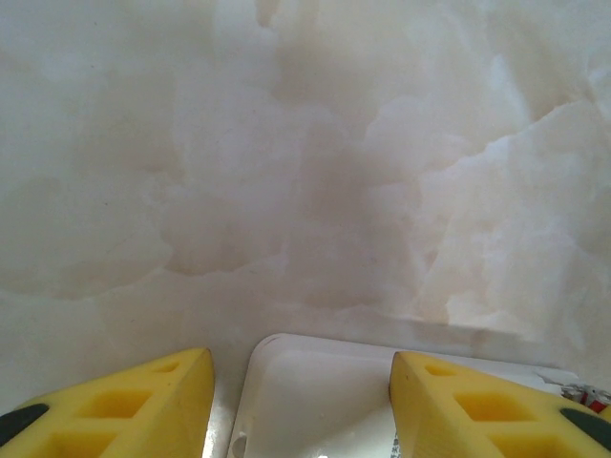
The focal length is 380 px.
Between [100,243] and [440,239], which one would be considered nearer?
[100,243]

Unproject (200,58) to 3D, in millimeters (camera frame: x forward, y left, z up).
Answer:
(87, 23, 41)

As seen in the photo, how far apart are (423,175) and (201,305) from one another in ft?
0.24

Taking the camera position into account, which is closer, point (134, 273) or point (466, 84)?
point (134, 273)

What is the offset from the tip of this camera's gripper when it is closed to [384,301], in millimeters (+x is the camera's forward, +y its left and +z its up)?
(17, -24, 14)

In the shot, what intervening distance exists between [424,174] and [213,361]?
7.9cm

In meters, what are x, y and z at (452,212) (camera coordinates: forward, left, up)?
(0.117, -0.048, 0.006)

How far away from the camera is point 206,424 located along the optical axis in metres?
0.09

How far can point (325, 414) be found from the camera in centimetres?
9.0

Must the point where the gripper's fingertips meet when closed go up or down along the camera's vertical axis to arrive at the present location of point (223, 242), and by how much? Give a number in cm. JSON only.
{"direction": "up", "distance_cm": 3.2}

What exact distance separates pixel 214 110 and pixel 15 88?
40 millimetres

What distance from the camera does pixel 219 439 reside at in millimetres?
97

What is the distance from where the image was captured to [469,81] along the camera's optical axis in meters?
0.11

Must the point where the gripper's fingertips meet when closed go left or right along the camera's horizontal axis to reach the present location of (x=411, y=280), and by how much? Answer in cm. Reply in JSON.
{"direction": "right", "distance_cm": 3.3}

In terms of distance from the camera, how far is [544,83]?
0.12m

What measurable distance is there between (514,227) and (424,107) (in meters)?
0.05

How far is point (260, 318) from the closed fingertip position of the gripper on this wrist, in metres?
0.02

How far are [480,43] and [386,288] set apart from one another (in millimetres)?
81

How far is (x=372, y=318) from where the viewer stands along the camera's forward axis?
0.11m

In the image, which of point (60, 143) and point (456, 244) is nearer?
point (60, 143)

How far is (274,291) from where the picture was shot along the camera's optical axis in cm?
9.9

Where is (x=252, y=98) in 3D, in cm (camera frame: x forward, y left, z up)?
(9.2, 1.1, 3.3)

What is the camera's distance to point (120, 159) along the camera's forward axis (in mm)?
84

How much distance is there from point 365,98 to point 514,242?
72 mm

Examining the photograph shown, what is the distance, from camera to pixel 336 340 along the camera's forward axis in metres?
0.10
